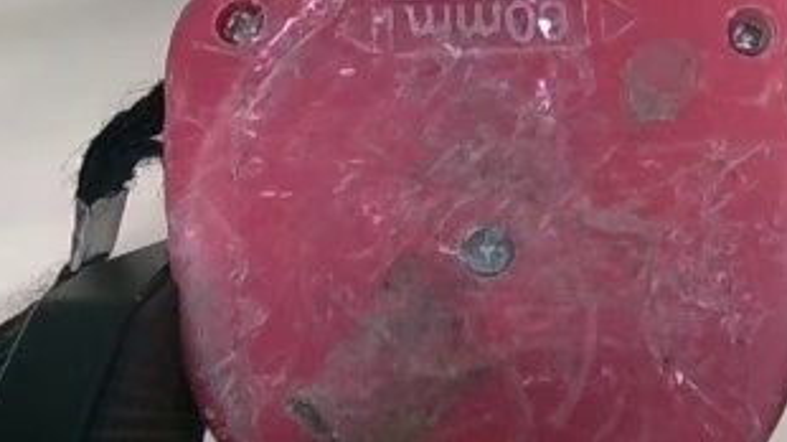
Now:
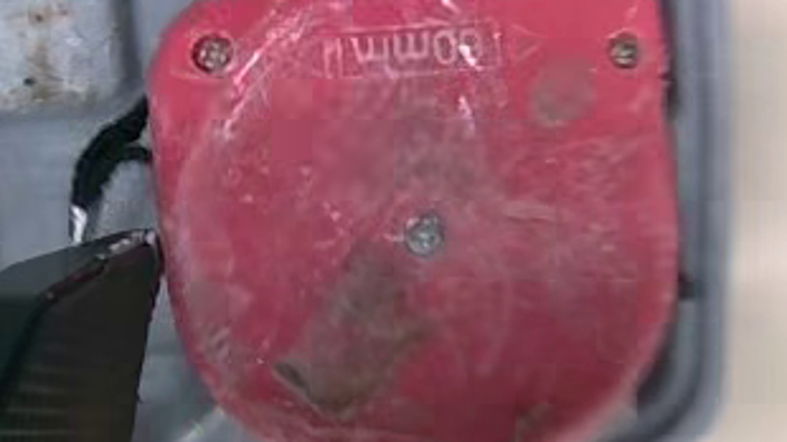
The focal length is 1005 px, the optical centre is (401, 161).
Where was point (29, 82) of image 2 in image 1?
out of view
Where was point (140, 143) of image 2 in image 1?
on the gripper
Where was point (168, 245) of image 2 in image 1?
on the gripper
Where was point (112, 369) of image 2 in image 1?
on the gripper
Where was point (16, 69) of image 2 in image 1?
out of view
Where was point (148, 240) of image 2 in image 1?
on the gripper
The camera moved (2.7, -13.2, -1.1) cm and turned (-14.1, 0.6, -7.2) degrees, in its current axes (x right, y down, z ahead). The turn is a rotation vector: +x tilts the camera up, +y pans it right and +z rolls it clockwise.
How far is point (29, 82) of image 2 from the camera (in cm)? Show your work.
In image 1: out of view, so can't triangulate
Depth ≈ 12.4 cm
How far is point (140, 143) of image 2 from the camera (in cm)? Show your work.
In image 1: it moves with the camera, so can't triangulate
Depth ≈ 12.3 cm
